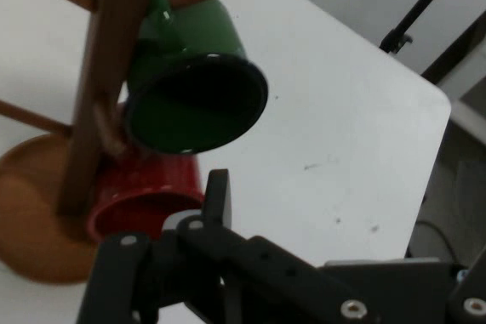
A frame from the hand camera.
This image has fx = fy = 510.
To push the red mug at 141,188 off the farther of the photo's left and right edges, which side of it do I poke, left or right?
left

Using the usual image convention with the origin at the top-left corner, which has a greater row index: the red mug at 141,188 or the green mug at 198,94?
the red mug

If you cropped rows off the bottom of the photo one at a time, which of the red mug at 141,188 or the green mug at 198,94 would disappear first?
the red mug

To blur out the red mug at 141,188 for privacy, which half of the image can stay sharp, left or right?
right

